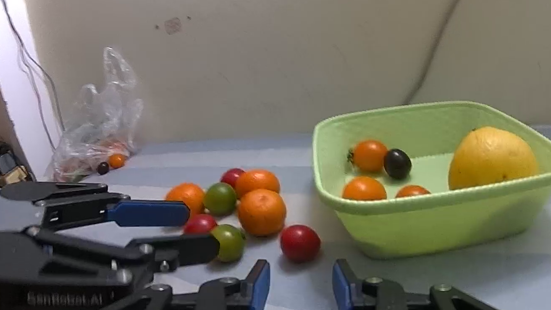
If this photo were flipped top to bottom, which half would the dark round fruit at (397, 163) appear in, right or left?
right

For someone looking through this camera's viewfinder, is the dark round fruit at (397, 163) on their left or right?
right

Which side of the photo, top or bottom, should a crop start from so that the dark round fruit at (397, 163) disappears before the lone red tomato at (300, 243)?
top

